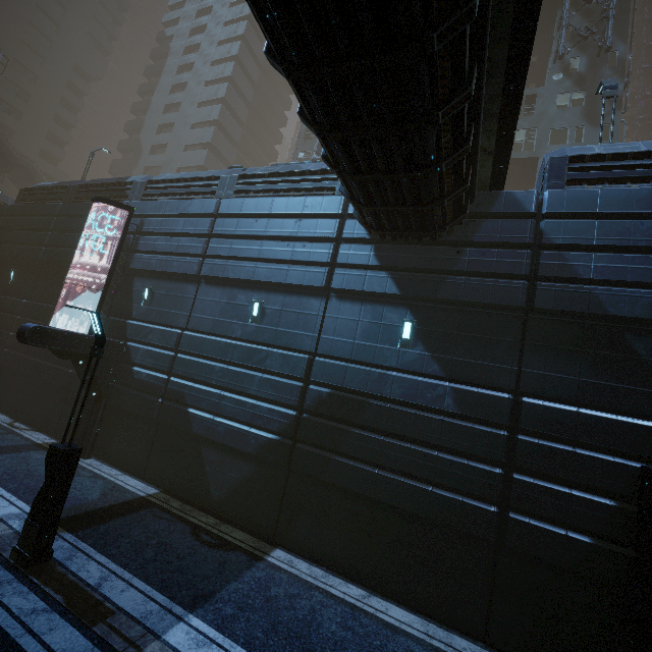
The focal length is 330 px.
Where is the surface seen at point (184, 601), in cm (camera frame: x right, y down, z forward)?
(-305, 596, 705)

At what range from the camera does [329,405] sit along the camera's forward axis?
33.7 feet

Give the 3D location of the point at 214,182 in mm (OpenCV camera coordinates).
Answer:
(-5168, -6631, 15102)

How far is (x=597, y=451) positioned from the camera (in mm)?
7785

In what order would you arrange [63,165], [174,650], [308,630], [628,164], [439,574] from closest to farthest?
[174,650]
[308,630]
[439,574]
[628,164]
[63,165]

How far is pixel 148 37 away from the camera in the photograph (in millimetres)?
78625

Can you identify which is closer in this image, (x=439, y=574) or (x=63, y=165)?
(x=439, y=574)

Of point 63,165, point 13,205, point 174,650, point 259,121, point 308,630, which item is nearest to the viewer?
point 174,650

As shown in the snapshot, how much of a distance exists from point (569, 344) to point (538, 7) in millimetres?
7129

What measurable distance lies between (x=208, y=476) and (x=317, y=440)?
14.7 ft

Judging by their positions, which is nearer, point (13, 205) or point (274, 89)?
point (13, 205)

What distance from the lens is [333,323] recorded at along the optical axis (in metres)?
11.1

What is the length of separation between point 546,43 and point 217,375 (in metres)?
40.7

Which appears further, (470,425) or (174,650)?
(470,425)

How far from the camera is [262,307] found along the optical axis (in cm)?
1234

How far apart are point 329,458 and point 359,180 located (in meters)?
7.82

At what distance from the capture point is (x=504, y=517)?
26.4 feet

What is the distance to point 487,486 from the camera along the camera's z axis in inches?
325

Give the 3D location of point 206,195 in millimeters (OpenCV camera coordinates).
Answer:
(-5680, -6212, 15469)

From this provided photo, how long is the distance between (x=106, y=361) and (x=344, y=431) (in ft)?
34.4

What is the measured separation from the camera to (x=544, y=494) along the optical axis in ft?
25.6

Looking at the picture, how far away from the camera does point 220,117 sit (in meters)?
38.2

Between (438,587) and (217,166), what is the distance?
42.9 metres
